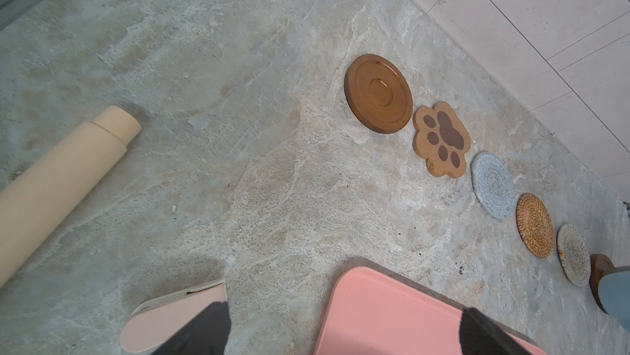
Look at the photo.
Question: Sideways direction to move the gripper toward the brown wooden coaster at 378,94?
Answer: right

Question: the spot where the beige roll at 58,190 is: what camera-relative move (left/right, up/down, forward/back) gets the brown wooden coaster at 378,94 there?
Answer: left: 9.3 inches, then down: 4.3 inches, then back: 7.3 inches

